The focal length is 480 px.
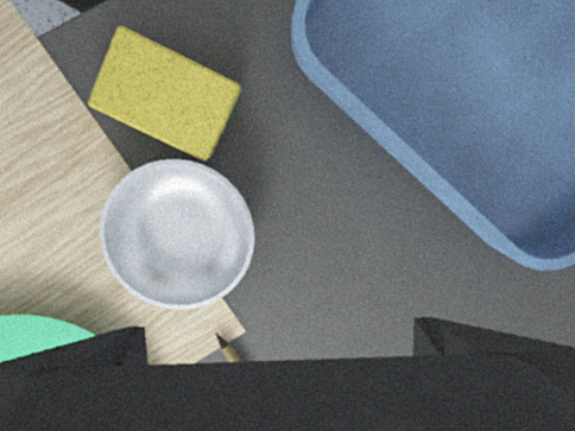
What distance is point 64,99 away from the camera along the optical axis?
0.347 metres

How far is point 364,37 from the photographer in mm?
341

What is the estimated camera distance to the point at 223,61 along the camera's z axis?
345 mm

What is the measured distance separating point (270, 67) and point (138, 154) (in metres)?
0.116

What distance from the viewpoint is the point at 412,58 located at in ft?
1.131

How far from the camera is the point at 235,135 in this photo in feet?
1.167

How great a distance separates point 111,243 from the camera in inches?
13.53

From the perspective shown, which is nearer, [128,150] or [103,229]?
[103,229]

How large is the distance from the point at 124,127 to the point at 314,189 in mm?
147

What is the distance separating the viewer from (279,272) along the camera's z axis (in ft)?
1.234

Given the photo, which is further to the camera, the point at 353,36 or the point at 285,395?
the point at 353,36

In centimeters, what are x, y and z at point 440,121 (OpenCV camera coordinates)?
(11.1, -6.8, 35.3)

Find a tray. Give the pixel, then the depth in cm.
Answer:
(468, 102), 35.1 cm

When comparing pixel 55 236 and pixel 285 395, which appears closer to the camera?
pixel 285 395

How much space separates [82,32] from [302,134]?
17.1 cm

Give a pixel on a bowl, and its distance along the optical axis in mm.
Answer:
[176, 234], 364 mm

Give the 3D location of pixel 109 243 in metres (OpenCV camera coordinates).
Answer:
(-0.127, 0.020, 0.343)

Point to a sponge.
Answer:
(164, 94)

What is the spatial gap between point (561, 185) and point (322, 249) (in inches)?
7.29

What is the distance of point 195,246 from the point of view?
366 millimetres
